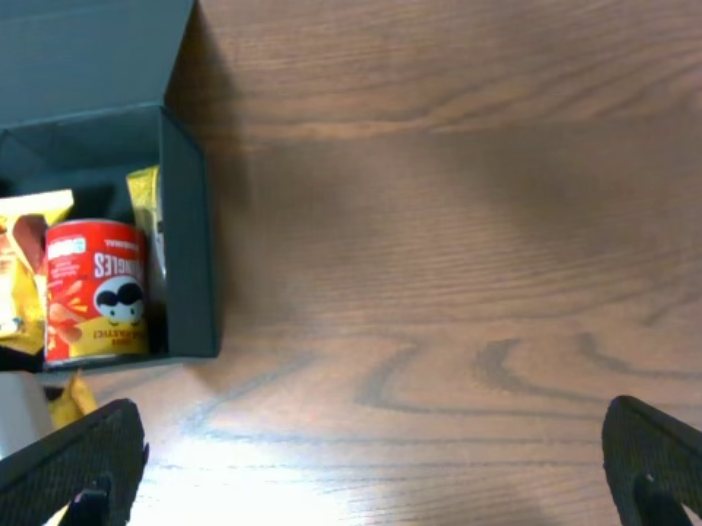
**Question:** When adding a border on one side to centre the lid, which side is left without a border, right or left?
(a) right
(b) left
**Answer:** a

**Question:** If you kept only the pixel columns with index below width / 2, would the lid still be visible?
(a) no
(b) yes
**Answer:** b

